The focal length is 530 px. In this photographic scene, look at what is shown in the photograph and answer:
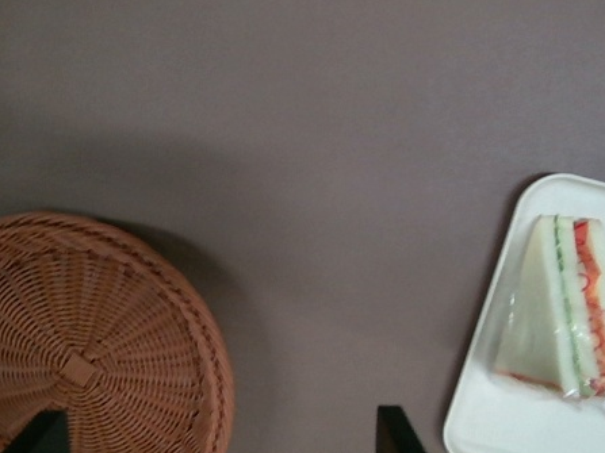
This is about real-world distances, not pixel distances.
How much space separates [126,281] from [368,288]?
20.8cm

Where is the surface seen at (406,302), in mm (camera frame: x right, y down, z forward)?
(90, 66, 453)

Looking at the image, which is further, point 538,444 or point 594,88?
point 538,444

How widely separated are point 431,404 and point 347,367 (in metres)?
0.08

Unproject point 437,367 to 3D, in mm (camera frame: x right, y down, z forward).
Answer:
(119, 124, 460)

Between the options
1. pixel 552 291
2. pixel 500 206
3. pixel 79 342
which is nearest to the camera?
pixel 552 291

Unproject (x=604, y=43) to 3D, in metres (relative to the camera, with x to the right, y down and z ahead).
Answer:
(0.234, -0.141, 0.411)

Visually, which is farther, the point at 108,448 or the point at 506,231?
the point at 108,448

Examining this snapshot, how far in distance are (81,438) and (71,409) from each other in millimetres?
31

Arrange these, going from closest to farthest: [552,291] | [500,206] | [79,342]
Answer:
1. [552,291]
2. [500,206]
3. [79,342]

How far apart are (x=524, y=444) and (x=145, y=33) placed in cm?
48.3

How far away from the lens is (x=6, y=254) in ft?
1.44

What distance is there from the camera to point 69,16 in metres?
0.44

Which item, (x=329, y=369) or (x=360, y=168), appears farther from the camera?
(x=329, y=369)

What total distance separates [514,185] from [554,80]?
0.09 metres

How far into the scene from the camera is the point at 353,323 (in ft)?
1.51

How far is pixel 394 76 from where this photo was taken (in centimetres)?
42.6

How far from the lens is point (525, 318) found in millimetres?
445

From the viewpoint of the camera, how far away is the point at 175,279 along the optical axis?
0.40 metres

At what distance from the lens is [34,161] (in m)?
0.46

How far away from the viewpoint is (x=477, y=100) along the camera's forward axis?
1.390 ft

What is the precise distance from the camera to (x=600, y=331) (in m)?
0.38

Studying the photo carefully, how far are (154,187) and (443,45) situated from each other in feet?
0.87
